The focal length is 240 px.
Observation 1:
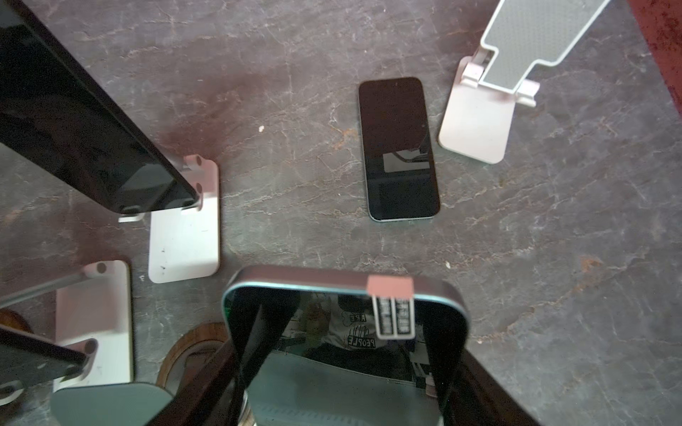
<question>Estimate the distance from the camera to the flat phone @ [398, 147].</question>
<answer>Maybe 24.4 cm.</answer>
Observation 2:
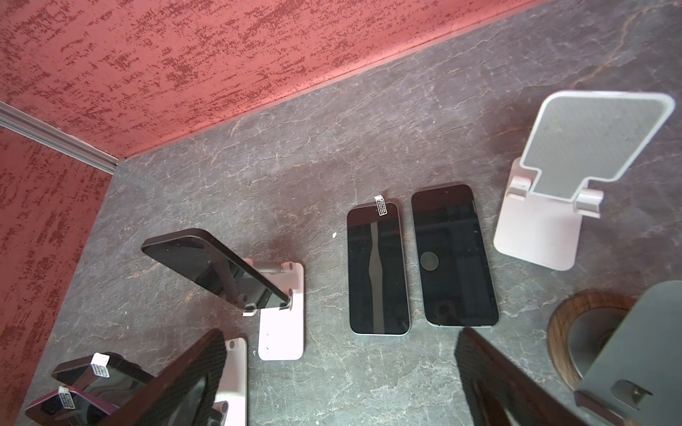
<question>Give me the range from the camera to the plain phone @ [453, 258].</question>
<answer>Around 26.4 cm.</answer>
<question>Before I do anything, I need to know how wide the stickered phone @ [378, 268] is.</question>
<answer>roughly 6.8 cm</answer>
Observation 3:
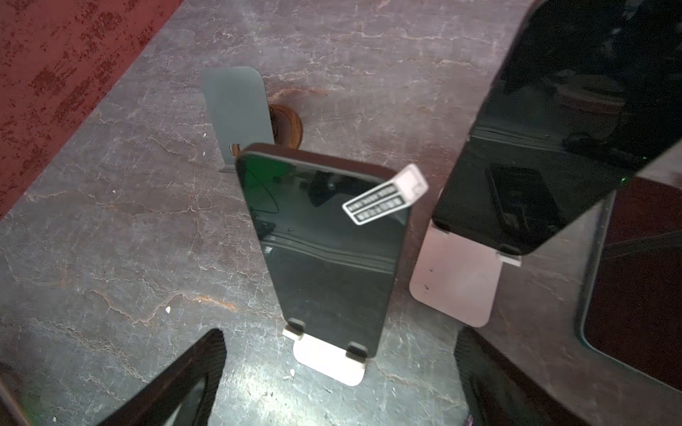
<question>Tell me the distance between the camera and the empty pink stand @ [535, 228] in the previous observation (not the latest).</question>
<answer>24.6 cm, roughly.</answer>
